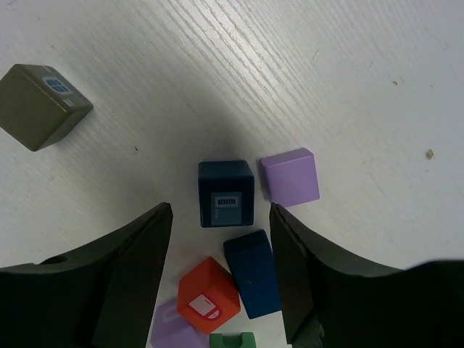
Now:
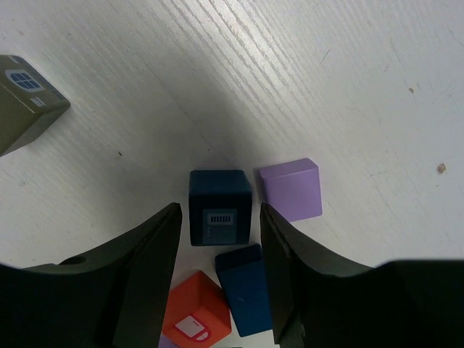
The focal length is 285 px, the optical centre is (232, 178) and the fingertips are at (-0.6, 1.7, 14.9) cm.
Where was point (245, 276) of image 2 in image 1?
[252, 259]
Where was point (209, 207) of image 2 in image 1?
[216, 191]
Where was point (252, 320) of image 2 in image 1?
[260, 302]
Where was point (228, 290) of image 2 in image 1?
[236, 272]
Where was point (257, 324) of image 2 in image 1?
[266, 306]
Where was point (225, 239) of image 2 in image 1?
[231, 220]
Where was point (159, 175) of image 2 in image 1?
[171, 167]
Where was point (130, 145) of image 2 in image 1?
[145, 141]
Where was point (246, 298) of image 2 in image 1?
[254, 280]
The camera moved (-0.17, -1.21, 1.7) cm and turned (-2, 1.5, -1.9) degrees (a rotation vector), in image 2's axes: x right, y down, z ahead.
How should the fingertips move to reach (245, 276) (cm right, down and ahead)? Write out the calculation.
In image 1: (252, 259)
Lens distortion: small
With the camera's turn undone = (252, 259) rotated by (2, -1.5, 1.9) degrees = (242, 249)
Disparity in y = 249 - 276 = -27 px
Pixels from centre = 249 - 178 = 71 px
Depth = (focal length * move down - pixels from centre * move ahead) / disparity = (285 * (-1.21) - 71 * 1.7) / (-27) = (-344.85 - 120.7) / (-27) = -465.55 / (-27) = 17.2 cm
Right of the camera = (x - centre x) * depth / focal length = (245 - 232) * 17.2 / 285 = 0.8 cm
Down from the camera = (y - centre y) * depth / focal length = (276 - 178) * 17.2 / 285 = 5.9 cm
From the fingertips = (right, down, depth) - fingertips = (0.8, 5.9, 17.2) - (-0.6, 1.7, 14.9) = (1.4, 4.2, 2.3) cm
Between the fingers? no
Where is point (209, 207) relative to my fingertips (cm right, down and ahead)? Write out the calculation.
In image 1: (216, 191)
Lens distortion: small
With the camera's turn undone = (216, 191) rotated by (2, -1.5, 1.9) degrees = (208, 180)
Disparity in y = 180 - 207 = -27 px
Pixels from centre = 180 - 178 = 2 px
Depth = (focal length * move down - pixels from centre * move ahead) / disparity = (285 * (-1.21) - 2 * 1.7) / (-27) = (-344.85 - 3.4) / (-27) = -348.25 / (-27) = 12.9 cm
Right of the camera = (x - centre x) * depth / focal length = (209 - 232) * 12.9 / 285 = -1.0 cm
Down from the camera = (y - centre y) * depth / focal length = (207 - 178) * 12.9 / 285 = 1.3 cm
From the fingertips = (right, down, depth) - fingertips = (-1.0, 1.3, 12.9) - (-0.6, 1.7, 14.9) = (-0.4, -0.4, -2.0) cm
Between the fingers? maybe
